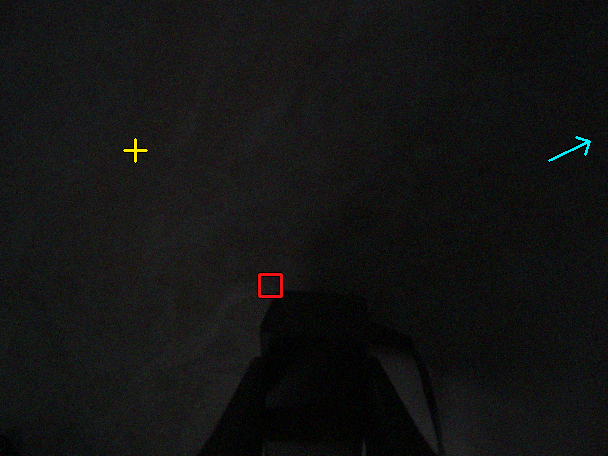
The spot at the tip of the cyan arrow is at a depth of 3.0 inches.
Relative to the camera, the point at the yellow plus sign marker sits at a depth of 6.1 inches.
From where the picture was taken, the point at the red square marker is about 4.9 inches away.
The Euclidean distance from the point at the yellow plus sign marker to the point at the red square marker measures 4.5 inches.
